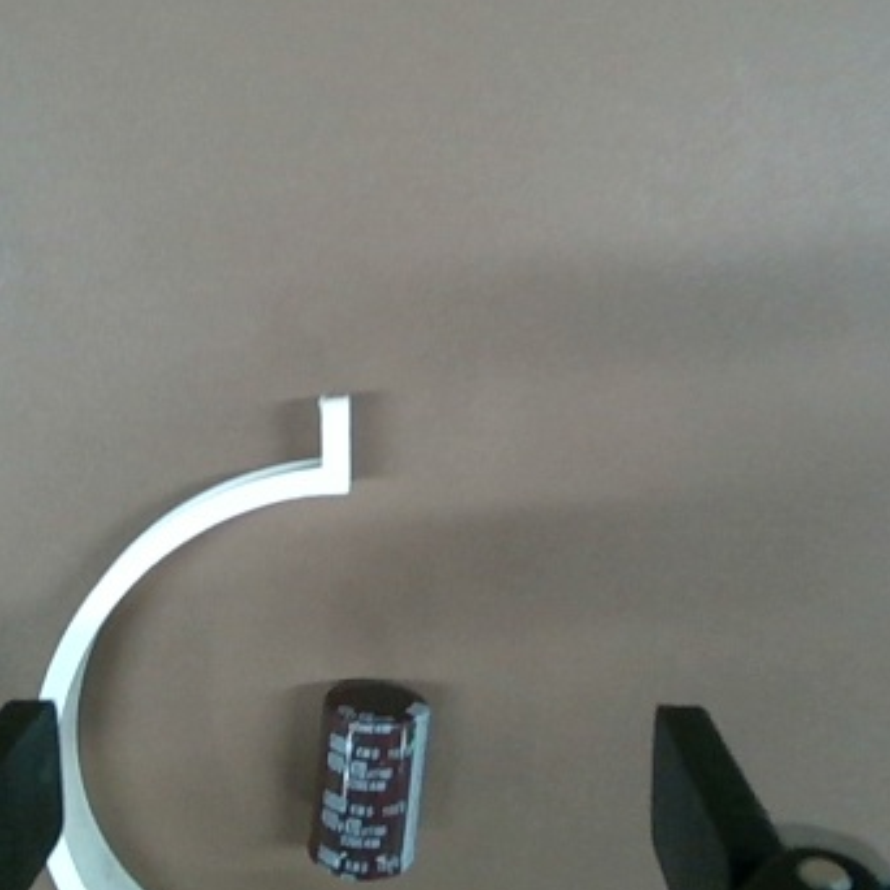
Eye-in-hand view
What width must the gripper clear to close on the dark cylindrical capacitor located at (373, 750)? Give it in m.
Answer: I'd estimate 0.027 metres.
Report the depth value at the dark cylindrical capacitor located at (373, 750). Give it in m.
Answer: The depth is 0.271 metres.
